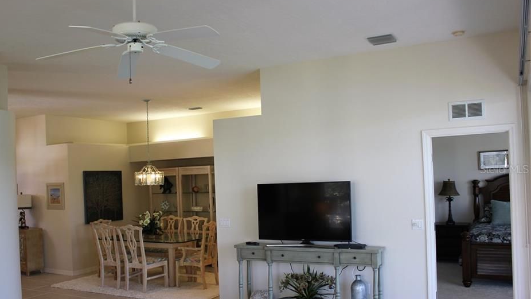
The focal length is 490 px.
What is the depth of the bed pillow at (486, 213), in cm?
818.8
